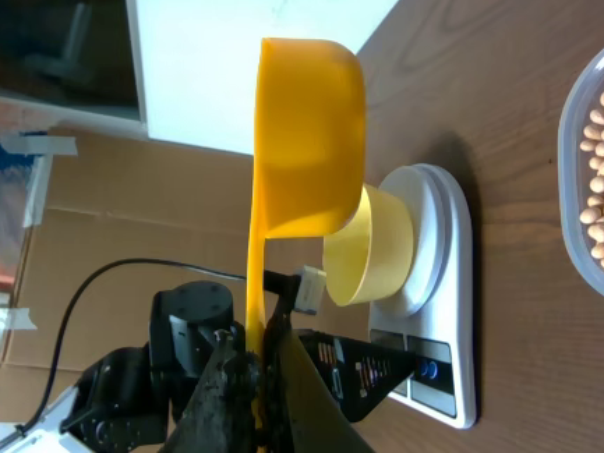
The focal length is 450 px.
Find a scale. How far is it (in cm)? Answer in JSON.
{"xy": [420, 319], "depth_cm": 38.9}
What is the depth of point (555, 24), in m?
0.317
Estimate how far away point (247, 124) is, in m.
1.058
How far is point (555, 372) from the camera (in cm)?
27.6
